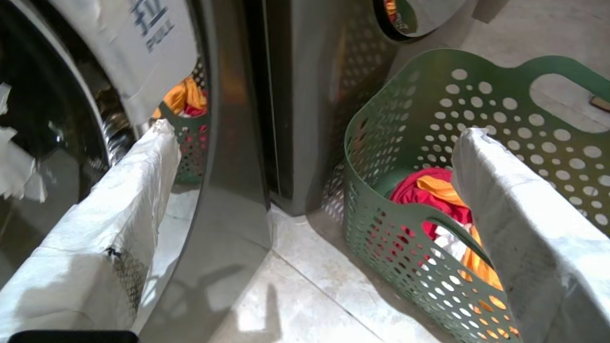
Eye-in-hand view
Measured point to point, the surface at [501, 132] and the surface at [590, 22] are 805 mm apart.
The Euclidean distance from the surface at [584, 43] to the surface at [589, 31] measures 50 mm.
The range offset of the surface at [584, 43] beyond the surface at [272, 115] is 597 mm.
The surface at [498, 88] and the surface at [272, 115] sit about 303 mm from each other.
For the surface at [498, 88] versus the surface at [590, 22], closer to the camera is the surface at [498, 88].
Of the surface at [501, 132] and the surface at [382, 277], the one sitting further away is the surface at [382, 277].
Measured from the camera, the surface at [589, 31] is 1078 mm away.
